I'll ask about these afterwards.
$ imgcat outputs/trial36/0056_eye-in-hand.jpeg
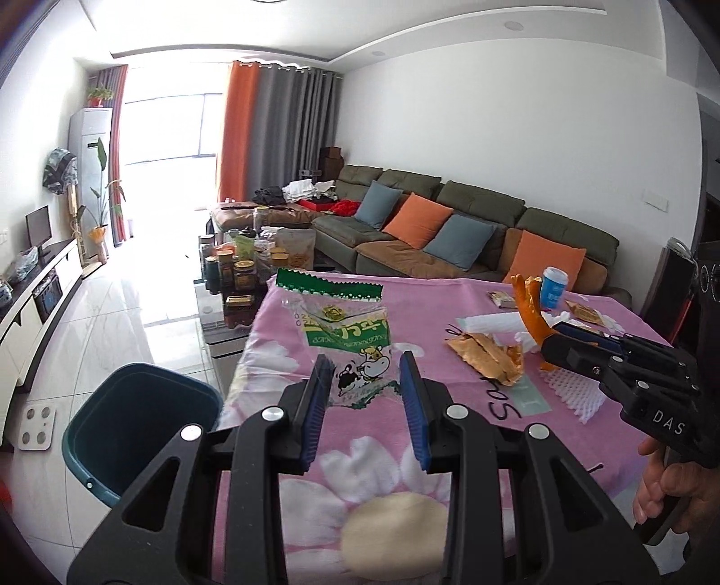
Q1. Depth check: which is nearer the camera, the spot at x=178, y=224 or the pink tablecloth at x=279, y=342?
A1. Closer: the pink tablecloth at x=279, y=342

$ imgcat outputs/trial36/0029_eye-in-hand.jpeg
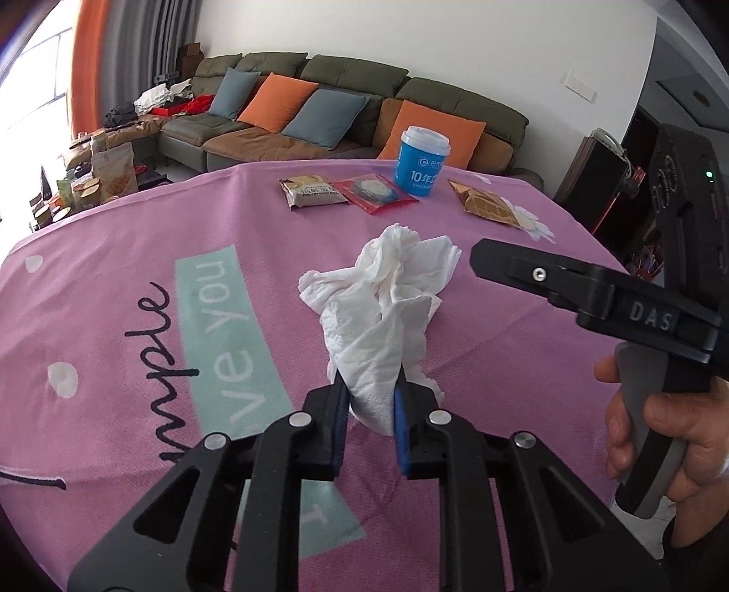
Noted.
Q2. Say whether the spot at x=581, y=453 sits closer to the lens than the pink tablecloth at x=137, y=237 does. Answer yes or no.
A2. Yes.

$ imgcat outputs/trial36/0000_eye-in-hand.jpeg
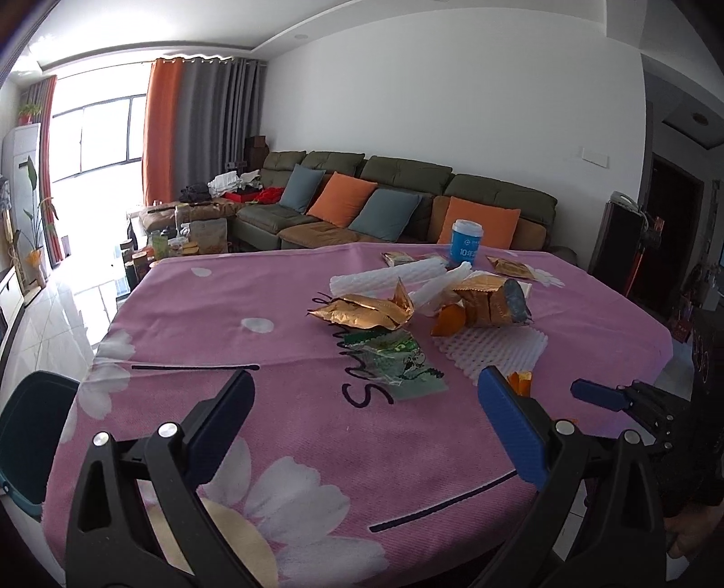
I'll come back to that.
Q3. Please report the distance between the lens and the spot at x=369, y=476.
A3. Close to 14 cm.

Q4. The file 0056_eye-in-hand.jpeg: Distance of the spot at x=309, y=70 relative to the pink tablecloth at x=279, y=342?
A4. 406 cm

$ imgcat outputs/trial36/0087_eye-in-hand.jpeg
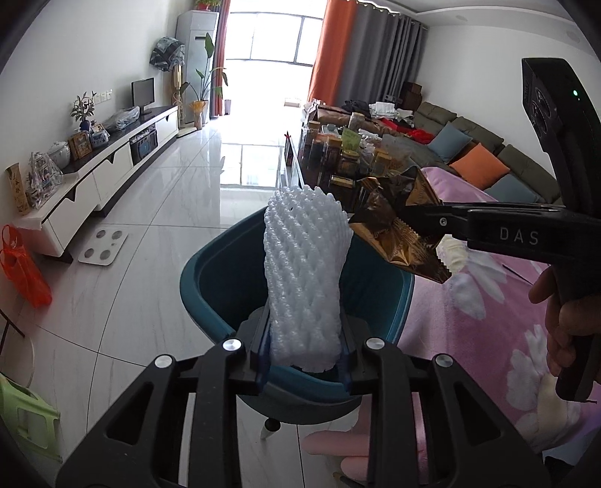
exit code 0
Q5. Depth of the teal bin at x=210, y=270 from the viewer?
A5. That's 21 cm.

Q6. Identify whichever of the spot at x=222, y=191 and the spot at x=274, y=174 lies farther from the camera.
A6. The spot at x=274, y=174 is further.

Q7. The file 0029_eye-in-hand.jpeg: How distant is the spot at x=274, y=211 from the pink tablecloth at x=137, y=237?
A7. Looks like 12 cm.

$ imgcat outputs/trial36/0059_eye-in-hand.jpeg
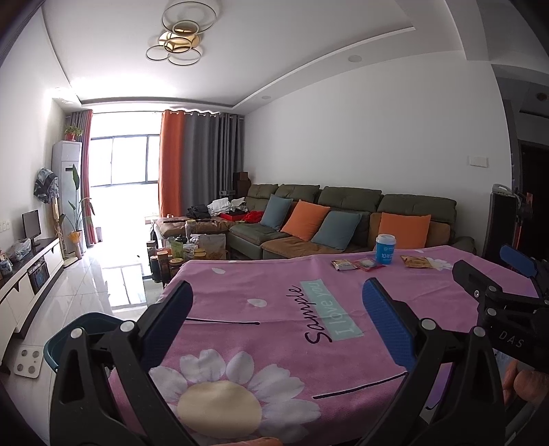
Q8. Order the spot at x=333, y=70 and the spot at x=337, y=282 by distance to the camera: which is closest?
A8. Pretty sure it's the spot at x=337, y=282.

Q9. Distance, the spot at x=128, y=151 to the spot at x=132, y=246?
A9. They're about 224 cm apart.

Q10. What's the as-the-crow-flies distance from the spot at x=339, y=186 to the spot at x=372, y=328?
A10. Straight line: 217 cm.

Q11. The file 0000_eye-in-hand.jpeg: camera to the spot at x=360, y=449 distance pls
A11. 16 cm, roughly.

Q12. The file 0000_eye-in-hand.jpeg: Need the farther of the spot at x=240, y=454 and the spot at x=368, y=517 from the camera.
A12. the spot at x=240, y=454

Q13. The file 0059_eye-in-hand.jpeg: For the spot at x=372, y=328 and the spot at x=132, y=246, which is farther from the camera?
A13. The spot at x=132, y=246 is more distant.

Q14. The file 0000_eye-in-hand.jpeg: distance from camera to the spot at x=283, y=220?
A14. I'd estimate 184 cm.

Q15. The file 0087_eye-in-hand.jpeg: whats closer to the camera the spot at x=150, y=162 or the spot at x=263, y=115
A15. Closer: the spot at x=150, y=162

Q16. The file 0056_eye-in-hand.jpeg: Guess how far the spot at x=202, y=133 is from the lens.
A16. The camera is 334 cm from the spot at x=202, y=133.

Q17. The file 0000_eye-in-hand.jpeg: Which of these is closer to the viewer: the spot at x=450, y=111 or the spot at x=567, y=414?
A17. Should be the spot at x=567, y=414.

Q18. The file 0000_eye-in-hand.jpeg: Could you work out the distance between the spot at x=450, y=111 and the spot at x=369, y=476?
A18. Around 213 cm, point to point.

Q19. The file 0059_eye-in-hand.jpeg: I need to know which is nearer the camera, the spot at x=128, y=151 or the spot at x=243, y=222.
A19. The spot at x=243, y=222, it seems.

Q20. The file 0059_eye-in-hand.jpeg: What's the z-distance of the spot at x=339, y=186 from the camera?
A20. Around 228 cm.

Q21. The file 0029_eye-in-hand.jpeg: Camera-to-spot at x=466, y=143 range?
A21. That's 106 cm.

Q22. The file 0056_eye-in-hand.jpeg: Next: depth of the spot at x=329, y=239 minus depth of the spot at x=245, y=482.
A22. By about 212 cm.

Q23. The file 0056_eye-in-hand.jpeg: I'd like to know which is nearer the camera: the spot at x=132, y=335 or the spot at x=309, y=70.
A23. That would be the spot at x=132, y=335.

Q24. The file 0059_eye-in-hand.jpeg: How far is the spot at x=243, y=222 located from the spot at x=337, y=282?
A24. About 233 cm, straight-line.

